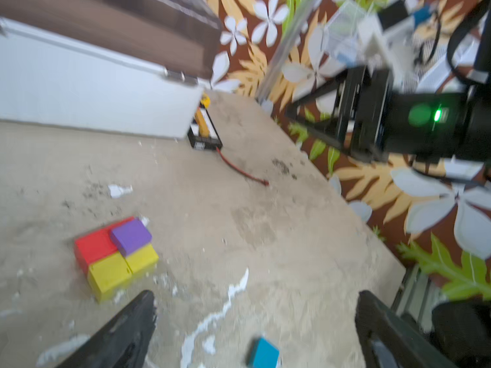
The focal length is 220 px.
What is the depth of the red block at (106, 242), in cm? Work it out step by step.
True size ≈ 3.1 cm
Edges: (97, 230), (114, 253)
Apparent size = √((114 − 97)² + (253 − 230)²) = 29 px
Depth = focal length × true size / apparent size = 220 × 3.1 / 29 = 23.5 cm
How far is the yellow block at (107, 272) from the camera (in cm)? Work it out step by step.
True size ≈ 3.2 cm
Edges: (101, 259), (115, 289)
Apparent size = √((115 − 101)² + (289 − 259)²) = 33 px
Depth = focal length × true size / apparent size = 220 × 3.2 / 33 = 21.3 cm
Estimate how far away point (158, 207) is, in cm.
33.0
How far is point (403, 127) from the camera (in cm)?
19.3
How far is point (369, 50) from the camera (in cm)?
23.0
